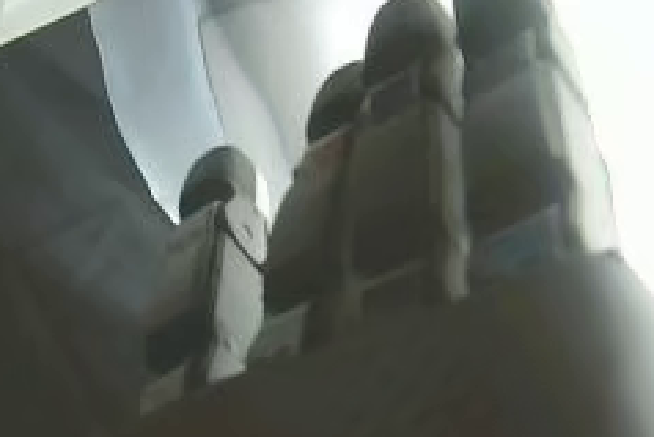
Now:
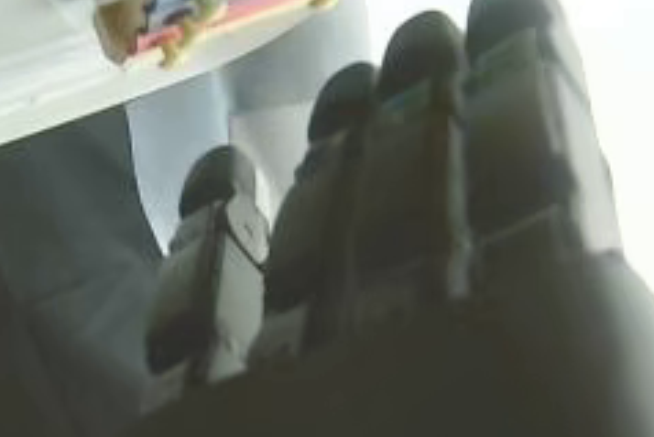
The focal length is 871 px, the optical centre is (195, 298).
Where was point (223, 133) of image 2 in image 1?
[196, 40]
